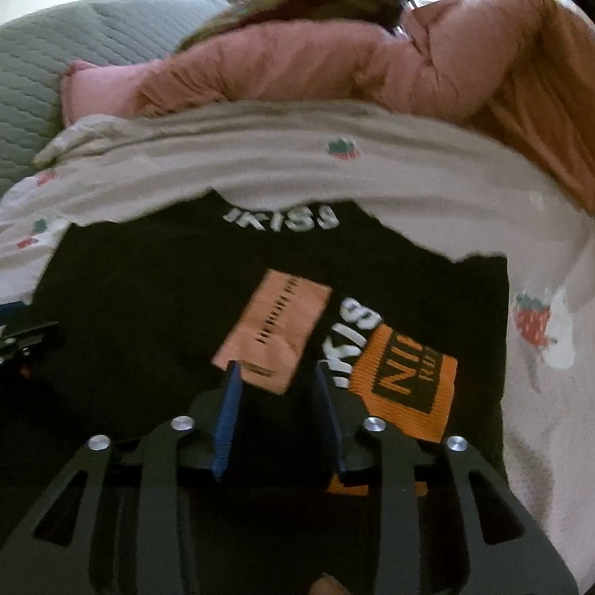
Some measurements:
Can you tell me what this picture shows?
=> A dark gripper reaches over a black garment with patches and white lettering, spread out on a bed with strawberry-print bedding.
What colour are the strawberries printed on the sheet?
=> Red with green tops
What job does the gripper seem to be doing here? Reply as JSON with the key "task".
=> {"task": "handling a black garment laid out on a bed, possibly to fold it"}
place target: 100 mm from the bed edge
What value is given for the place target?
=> The place target is given as 100 mm from the bed edge.
Would you mind estimating how wide the peach label at (275, 320) is? I need it in m.
=> ~0.04 m
What depth would a depth sensor at the camera report for the peach label at (275, 320)? I need it in m.
=> ~0.16 m
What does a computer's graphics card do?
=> It processes and produces the images that a computer shows on its screen.
